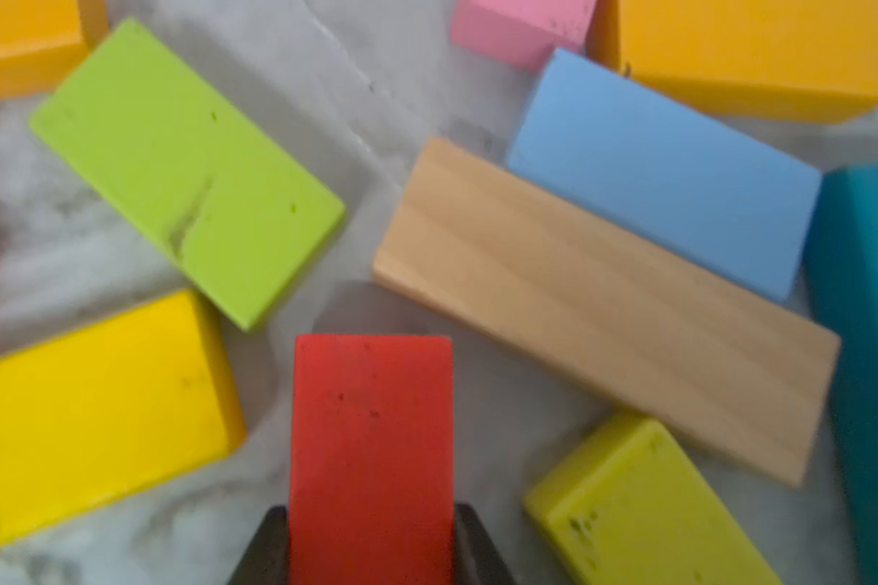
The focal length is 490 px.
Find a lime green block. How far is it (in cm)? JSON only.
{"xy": [188, 173], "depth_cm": 9.5}
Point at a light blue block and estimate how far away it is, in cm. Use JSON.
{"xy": [663, 169], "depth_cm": 9.8}
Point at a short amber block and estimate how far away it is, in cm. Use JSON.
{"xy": [746, 36], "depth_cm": 10.4}
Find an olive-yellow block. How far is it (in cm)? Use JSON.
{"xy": [678, 558], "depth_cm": 8.6}
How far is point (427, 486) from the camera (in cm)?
8.1
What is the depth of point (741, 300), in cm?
9.4
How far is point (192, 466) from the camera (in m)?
0.087
